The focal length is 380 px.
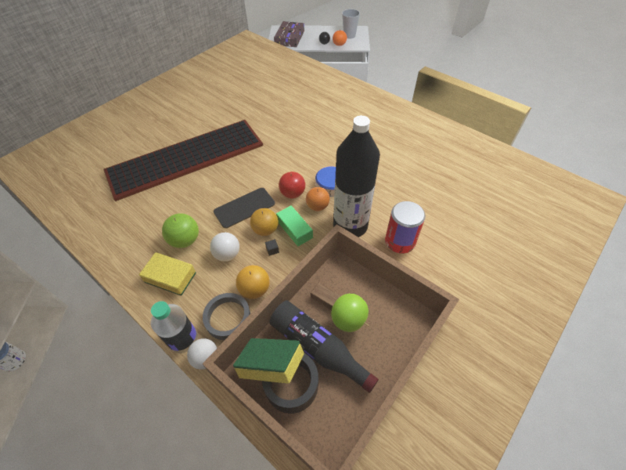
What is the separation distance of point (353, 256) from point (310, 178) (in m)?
0.285

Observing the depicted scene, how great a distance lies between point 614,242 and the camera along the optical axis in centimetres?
187.8

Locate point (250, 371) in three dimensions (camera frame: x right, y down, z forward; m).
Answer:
(-0.109, 0.236, 0.654)

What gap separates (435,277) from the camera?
33.70 inches

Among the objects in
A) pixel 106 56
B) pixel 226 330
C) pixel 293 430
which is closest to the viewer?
pixel 293 430

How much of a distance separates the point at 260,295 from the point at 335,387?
9.37 inches

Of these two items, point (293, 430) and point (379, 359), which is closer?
point (293, 430)

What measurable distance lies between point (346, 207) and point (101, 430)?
1303 millimetres

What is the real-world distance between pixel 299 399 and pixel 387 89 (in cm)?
246.8

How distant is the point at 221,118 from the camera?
120.9 cm

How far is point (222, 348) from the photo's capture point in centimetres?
69.0

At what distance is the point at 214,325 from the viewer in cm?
79.6

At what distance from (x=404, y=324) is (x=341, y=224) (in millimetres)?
266

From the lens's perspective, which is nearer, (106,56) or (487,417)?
(487,417)

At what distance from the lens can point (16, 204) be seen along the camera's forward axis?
82.10 inches

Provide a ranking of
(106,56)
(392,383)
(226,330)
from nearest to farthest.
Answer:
(392,383), (226,330), (106,56)

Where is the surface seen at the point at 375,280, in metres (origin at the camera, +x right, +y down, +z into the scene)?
(0.140, 0.101, 0.851)

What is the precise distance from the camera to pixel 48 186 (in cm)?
104.2

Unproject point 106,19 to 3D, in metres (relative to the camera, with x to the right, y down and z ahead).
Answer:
(-0.622, -0.648, 1.137)

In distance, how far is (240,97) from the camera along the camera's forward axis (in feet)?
4.185

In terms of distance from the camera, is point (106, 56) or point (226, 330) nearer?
point (226, 330)

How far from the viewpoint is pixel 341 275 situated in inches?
33.85

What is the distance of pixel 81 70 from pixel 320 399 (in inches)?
46.32
